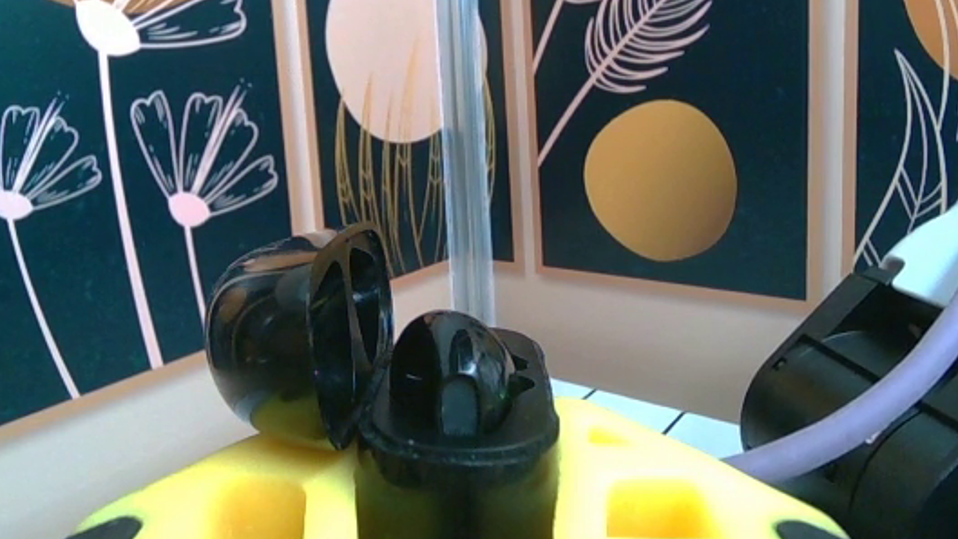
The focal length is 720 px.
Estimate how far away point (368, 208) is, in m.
0.831
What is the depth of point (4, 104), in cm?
53.0
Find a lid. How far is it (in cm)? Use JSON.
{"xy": [299, 319], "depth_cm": 7.0}
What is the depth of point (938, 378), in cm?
17.2
